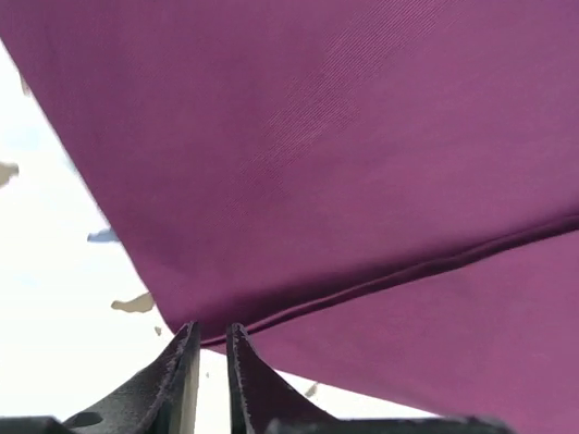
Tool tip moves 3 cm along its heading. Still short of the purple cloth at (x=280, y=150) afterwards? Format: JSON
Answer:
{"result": true}
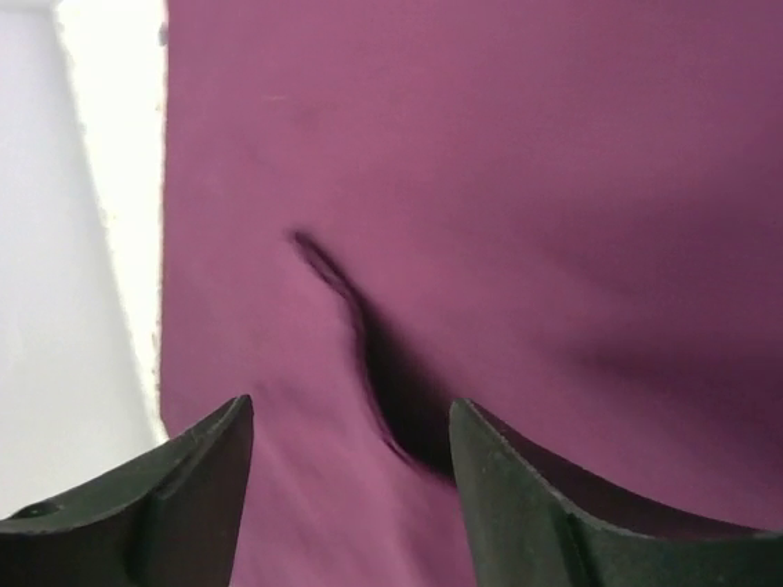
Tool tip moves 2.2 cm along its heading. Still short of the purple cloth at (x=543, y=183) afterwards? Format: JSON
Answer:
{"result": true}
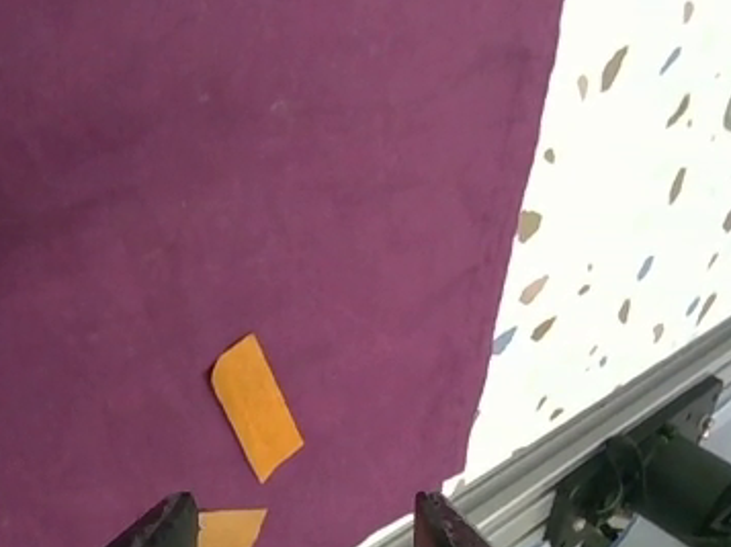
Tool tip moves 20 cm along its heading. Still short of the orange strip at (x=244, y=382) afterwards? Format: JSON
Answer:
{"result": false}
